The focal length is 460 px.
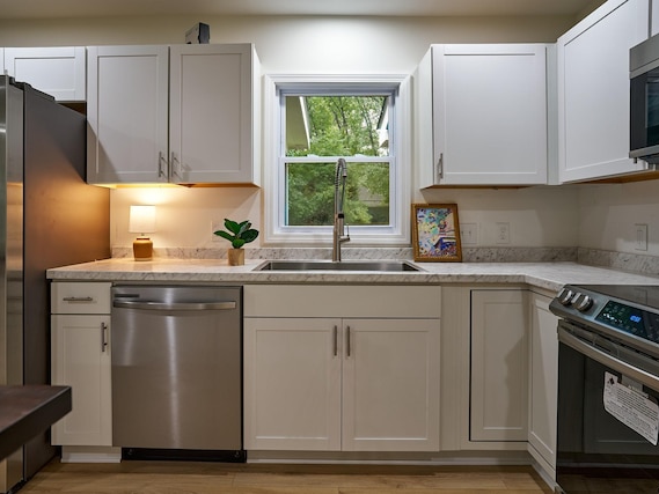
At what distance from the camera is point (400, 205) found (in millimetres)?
2793

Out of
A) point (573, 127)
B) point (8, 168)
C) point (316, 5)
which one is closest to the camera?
point (8, 168)

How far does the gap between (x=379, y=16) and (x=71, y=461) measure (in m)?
2.93

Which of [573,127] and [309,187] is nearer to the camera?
[573,127]

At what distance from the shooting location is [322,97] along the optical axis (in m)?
2.88

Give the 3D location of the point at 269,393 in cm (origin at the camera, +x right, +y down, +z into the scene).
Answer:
(-28, 68, 211)

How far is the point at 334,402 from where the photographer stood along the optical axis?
6.95ft

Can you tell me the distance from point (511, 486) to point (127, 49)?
285 centimetres

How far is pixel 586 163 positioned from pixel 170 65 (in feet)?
6.96

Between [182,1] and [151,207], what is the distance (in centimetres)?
120

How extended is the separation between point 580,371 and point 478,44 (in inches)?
69.7

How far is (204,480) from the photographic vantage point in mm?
2033

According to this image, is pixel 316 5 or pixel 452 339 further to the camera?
pixel 316 5

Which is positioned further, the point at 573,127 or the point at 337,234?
the point at 337,234

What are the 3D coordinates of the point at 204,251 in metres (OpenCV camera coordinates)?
(-0.76, 0.03, 2.76)

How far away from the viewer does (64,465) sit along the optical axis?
2.13 metres

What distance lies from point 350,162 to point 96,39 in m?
1.73

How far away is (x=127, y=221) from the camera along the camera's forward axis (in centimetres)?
278

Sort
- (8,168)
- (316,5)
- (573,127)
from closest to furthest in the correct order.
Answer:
1. (8,168)
2. (573,127)
3. (316,5)

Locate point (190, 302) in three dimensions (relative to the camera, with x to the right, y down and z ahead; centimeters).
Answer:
(-64, 26, 208)

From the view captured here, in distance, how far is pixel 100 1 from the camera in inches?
101

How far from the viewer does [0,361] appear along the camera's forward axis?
1.89 metres

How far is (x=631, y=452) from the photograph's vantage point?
4.40 feet
